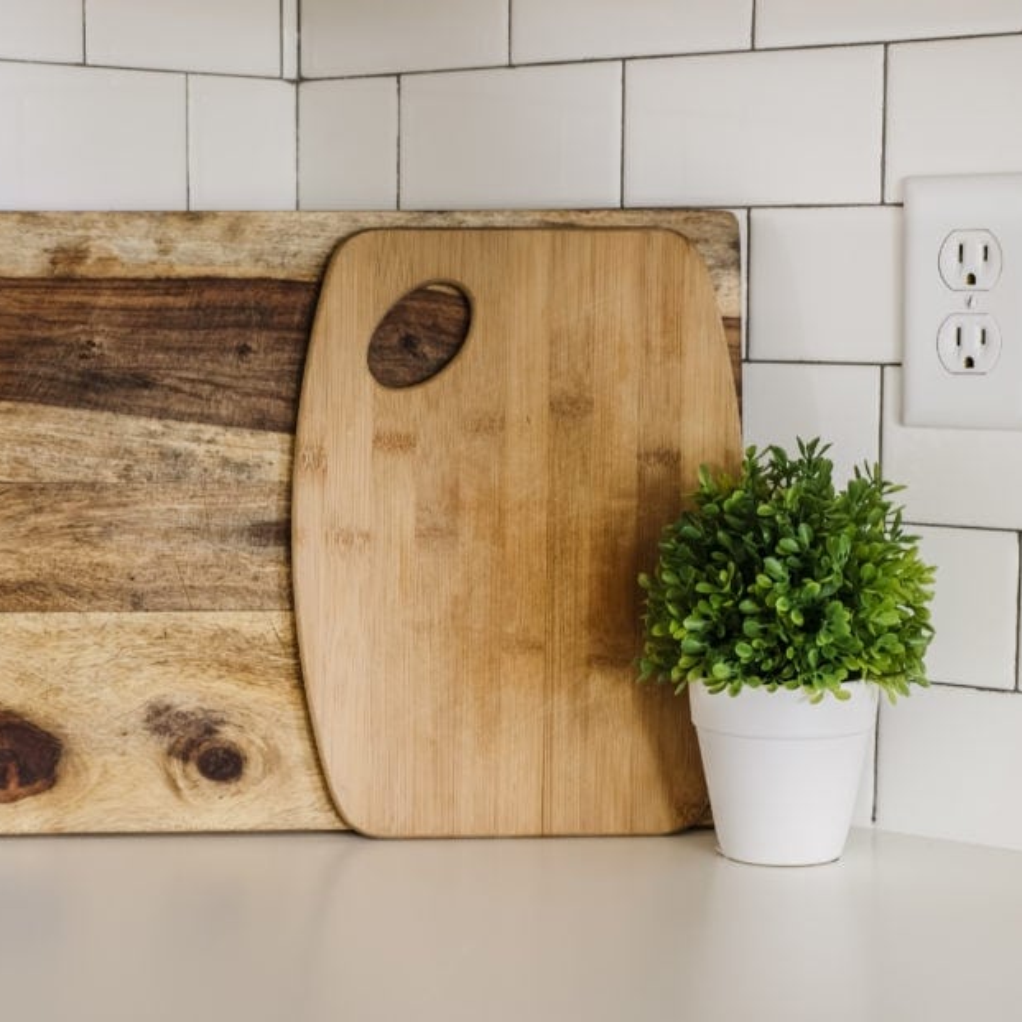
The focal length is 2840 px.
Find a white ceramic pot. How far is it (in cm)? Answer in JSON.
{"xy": [784, 771], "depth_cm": 124.6}
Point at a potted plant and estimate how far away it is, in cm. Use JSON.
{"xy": [785, 641], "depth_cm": 121.9}
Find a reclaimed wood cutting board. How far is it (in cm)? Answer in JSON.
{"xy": [137, 507], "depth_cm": 131.6}
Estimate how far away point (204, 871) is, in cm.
126.8
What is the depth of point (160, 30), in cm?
142.3
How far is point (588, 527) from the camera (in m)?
1.299
